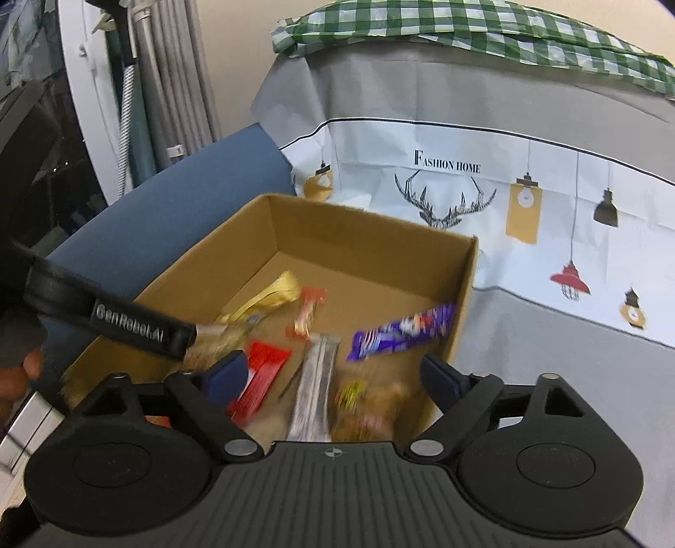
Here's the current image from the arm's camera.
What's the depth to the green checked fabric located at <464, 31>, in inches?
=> 15.1 in.
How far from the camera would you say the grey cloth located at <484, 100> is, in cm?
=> I'd say 44.4 cm.
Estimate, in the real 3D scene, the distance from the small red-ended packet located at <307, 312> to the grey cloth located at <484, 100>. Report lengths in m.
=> Just about 0.468 m.
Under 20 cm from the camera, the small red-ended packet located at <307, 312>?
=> No
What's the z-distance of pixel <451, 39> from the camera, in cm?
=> 40.0 cm, roughly.
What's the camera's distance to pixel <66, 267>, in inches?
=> Close to 10.5 in.
